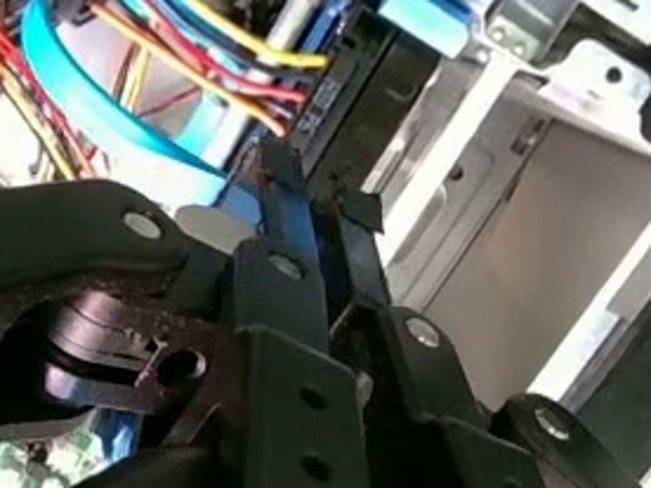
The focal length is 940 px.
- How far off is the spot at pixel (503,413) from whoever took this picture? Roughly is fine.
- 13 centimetres
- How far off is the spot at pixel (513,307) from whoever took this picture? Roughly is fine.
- 28 centimetres
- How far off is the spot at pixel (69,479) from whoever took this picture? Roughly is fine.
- 36 centimetres
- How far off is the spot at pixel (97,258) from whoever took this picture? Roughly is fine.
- 10 centimetres
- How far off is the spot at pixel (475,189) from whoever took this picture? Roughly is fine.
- 35 centimetres
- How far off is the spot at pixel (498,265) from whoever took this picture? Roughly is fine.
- 31 centimetres
